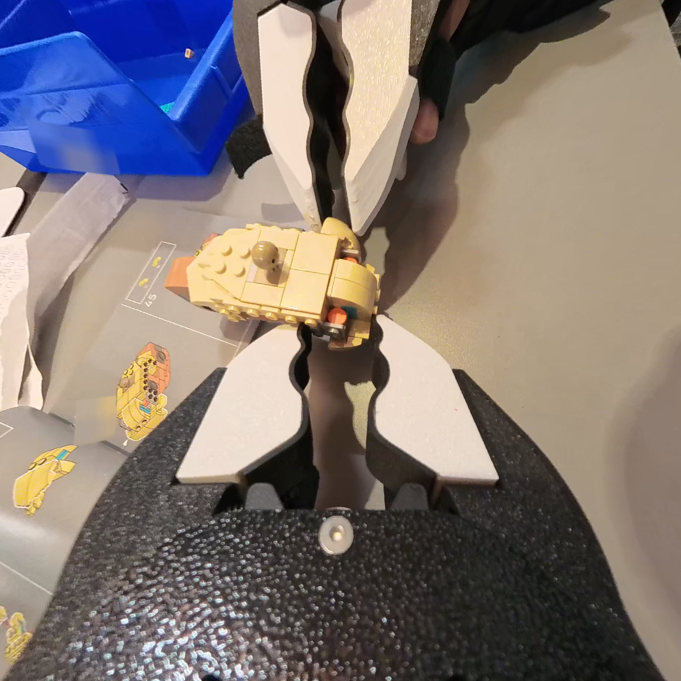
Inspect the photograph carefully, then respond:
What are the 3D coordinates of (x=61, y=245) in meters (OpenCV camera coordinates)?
(-0.236, -0.080, 0.241)

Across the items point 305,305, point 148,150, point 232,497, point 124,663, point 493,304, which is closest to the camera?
point 124,663

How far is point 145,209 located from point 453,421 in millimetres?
312

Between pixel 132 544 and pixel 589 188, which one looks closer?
pixel 132 544

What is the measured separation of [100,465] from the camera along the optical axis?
148 mm

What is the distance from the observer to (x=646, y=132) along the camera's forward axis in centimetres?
16.6

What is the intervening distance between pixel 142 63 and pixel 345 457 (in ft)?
1.719

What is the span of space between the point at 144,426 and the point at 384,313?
165mm

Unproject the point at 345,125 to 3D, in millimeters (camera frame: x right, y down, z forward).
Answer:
(2, -85, 113)

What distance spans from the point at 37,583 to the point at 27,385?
0.495 feet

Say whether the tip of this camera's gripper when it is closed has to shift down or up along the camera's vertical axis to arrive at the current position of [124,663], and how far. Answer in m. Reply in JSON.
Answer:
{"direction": "down", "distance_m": 0.052}

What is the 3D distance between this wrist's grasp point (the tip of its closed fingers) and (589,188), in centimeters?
16.3

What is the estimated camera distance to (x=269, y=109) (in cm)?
12.3

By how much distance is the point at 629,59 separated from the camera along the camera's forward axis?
0.185 meters

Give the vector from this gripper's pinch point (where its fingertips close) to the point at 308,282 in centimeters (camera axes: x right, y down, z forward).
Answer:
(-1.2, -1.1, -3.3)

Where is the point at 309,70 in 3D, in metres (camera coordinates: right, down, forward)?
(-0.013, -0.109, 0.116)

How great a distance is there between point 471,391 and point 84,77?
0.290 metres

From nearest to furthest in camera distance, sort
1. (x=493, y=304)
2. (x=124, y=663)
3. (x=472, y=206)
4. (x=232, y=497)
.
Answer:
(x=124, y=663) → (x=232, y=497) → (x=493, y=304) → (x=472, y=206)

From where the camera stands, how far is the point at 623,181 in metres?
0.160

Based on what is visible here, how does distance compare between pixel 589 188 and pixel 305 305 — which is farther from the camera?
pixel 589 188

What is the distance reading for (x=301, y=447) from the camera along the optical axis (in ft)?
0.235

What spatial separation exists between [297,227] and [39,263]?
0.698 feet

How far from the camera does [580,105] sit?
0.600 feet

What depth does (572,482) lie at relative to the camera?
12.2 cm

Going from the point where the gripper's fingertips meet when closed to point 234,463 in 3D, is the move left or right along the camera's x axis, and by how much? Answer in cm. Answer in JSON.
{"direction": "left", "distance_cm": 2.3}

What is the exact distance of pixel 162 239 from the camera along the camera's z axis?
0.240m

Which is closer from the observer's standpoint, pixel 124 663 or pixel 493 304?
pixel 124 663
